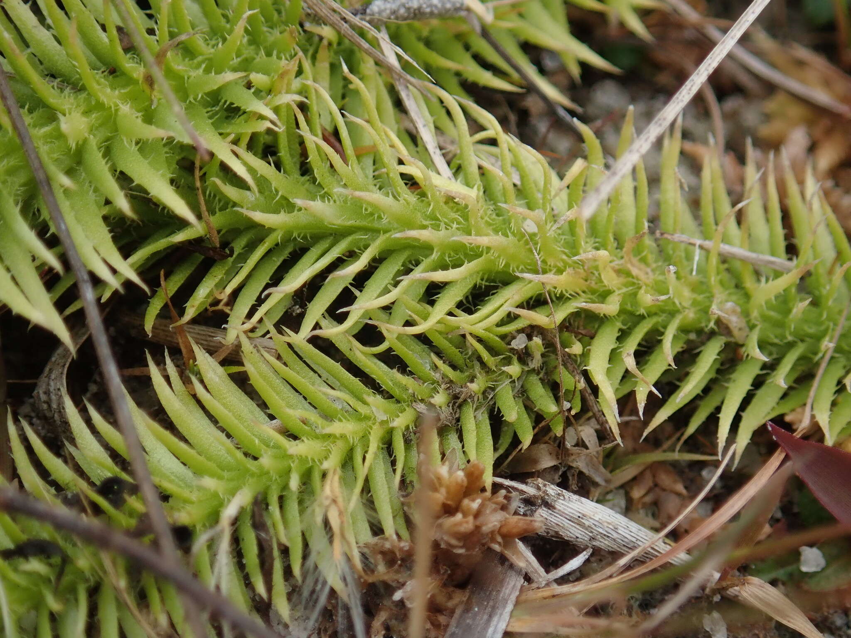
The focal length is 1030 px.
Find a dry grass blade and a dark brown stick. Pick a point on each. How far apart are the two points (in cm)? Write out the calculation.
Dry grass blade: pixel (686, 542), depth ~ 5.3 cm
Dark brown stick: pixel (525, 76), depth ~ 6.5 cm
Difference in the image plane ~ 2.8 cm
Depth difference = 6.5 - 5.3 = 1.2 cm
Distance = sqrt(difference in the image plane**2 + depth difference**2) = sqrt(2.8**2 + 1.2**2) = 3.0 cm
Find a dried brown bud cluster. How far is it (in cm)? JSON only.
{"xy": [472, 511], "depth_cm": 5.0}
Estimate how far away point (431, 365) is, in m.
0.057
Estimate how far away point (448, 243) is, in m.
0.056
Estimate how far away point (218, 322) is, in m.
0.060
